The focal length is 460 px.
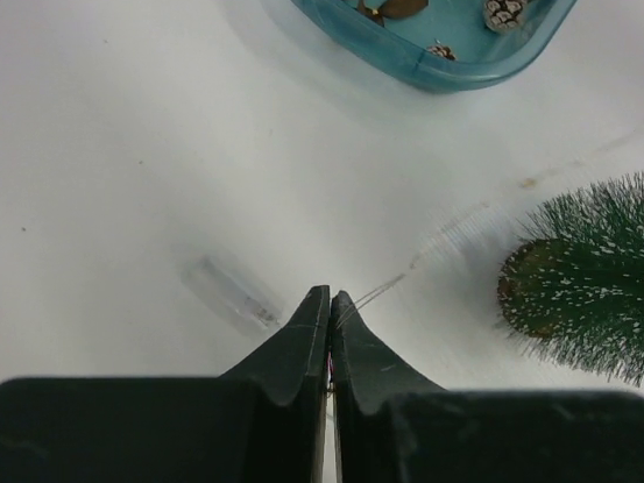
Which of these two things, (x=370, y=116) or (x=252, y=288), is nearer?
(x=252, y=288)

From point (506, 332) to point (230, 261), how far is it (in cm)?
24.6

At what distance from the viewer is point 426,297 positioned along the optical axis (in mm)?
393

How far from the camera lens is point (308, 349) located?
0.094 meters

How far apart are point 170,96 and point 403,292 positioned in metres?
0.273

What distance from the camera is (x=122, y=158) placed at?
40.0 centimetres

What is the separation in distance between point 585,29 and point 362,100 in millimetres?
238

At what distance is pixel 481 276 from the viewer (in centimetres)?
39.8

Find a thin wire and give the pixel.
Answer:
(383, 286)

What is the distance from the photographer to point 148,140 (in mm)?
404

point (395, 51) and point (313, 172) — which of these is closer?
point (395, 51)

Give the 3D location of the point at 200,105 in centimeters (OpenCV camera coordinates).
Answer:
(-11.0, -12.3, 41.2)

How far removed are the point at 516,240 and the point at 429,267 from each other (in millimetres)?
84

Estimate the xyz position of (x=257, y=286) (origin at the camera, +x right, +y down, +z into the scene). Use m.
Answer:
(-0.054, 0.039, 0.387)

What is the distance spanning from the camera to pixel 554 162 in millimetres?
420

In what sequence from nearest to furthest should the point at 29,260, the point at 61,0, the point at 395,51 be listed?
the point at 395,51
the point at 29,260
the point at 61,0

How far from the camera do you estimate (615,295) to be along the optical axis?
25.3cm

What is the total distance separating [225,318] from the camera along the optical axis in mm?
381
